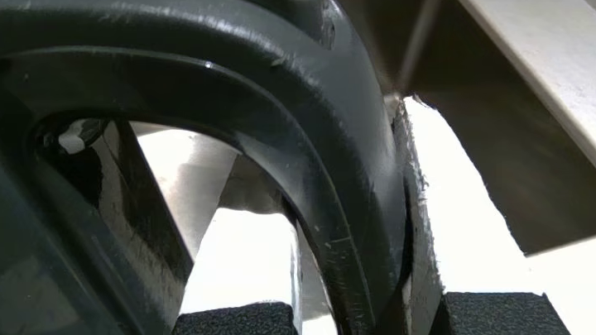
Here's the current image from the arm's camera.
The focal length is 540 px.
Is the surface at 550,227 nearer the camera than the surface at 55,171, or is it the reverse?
surface at 55,171
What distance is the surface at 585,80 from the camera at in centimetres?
57.9
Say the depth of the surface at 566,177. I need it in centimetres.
55.6
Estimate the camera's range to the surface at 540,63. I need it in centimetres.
58.9
